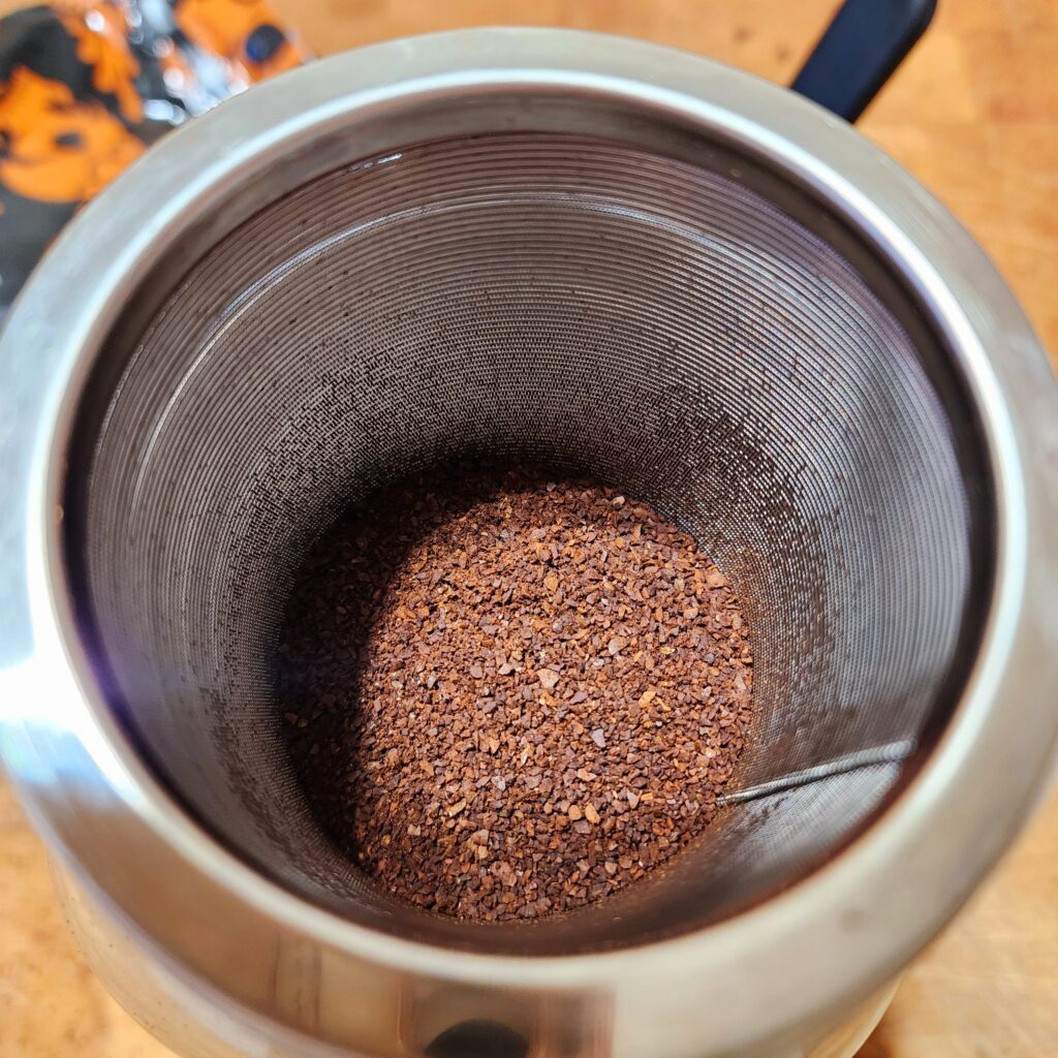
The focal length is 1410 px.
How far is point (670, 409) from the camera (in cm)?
15.7
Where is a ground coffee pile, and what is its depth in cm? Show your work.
Location: (510, 691)
Endpoints: (278, 672), (748, 713)
Span in pixels = √((748 - 278)² + (713 - 672)²) = 472 px
Real span ≈ 5.5 cm
Depth = focal length · real span / span in pixels = 1410 · 5.5 / 472 = 16.4 cm
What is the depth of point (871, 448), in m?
0.135
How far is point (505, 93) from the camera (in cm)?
12.2
